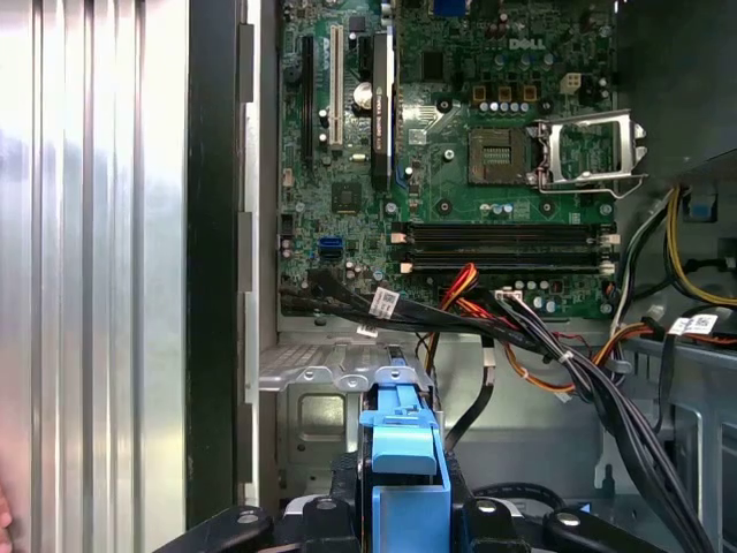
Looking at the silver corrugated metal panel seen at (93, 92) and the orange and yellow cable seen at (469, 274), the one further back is the silver corrugated metal panel.
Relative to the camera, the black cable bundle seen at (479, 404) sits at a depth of 29.0 cm.
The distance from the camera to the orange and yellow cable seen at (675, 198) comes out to 31.7 cm.
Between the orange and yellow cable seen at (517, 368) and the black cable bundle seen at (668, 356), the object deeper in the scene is the orange and yellow cable.
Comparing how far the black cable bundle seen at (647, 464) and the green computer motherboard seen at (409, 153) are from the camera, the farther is the green computer motherboard.
